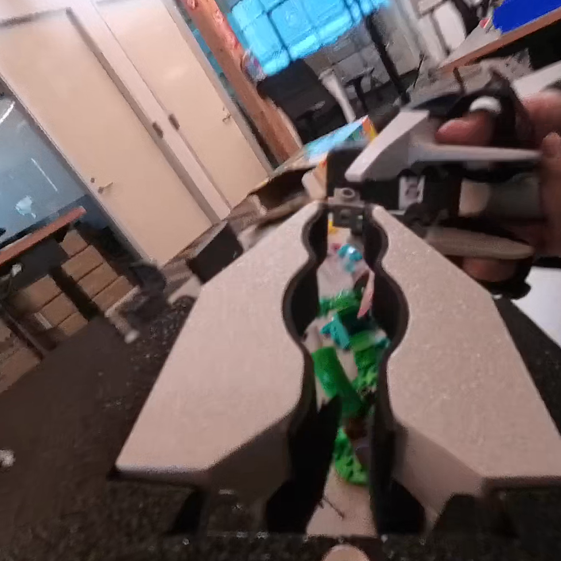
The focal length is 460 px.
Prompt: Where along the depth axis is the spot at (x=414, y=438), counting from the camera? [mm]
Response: Roughly 68 millimetres.

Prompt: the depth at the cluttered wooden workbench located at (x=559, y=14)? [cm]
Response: I'd say 151.6 centimetres.

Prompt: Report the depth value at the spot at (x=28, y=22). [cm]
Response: That's 418.2 centimetres.

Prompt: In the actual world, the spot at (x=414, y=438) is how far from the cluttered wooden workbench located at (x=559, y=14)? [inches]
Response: The distance is about 79.9 inches.

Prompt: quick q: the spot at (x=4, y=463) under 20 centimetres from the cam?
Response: no

